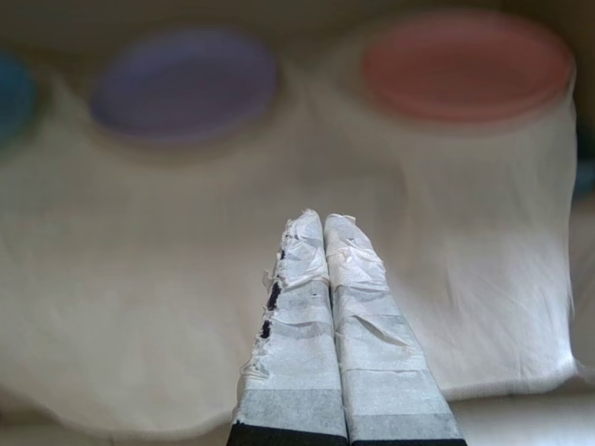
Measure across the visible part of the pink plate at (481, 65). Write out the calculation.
True size ≈ 20.4 cm
Edges: (363, 65), (572, 65)
Size in the image = 572 - 363 = 209 px
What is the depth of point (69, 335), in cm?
40.8
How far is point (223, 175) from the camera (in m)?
0.418
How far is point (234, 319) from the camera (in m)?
0.416
